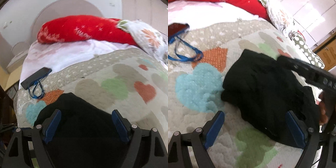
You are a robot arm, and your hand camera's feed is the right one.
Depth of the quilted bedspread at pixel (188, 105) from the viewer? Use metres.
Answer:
roughly 0.099 m
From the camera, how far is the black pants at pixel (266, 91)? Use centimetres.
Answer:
roughly 15.7 cm
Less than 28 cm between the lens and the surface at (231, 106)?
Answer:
yes
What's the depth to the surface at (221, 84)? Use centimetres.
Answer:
roughly 14.4 cm
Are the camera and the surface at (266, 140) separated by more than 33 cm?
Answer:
no
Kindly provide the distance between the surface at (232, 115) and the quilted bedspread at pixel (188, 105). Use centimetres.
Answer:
roughly 7.2 cm
